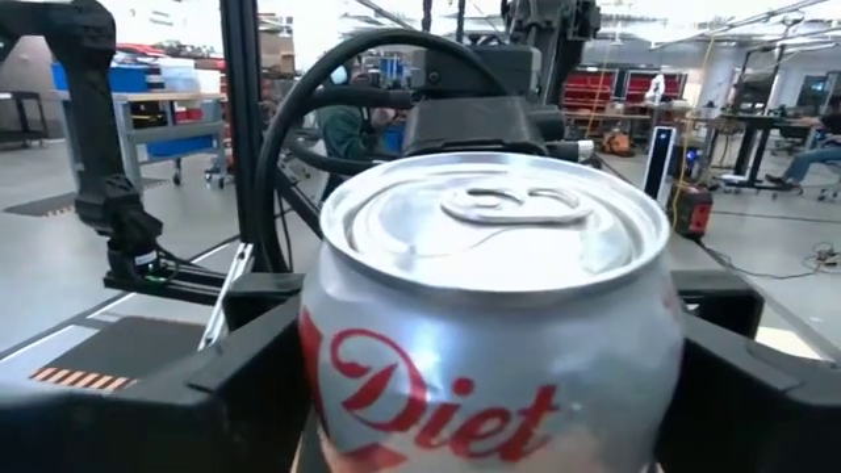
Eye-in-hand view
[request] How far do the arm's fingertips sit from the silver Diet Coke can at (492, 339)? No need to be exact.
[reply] Roughly 5 cm
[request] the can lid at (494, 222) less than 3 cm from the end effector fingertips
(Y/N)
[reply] N
